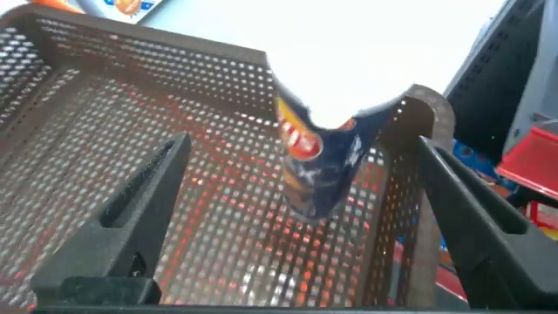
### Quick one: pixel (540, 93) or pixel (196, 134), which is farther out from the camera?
pixel (196, 134)

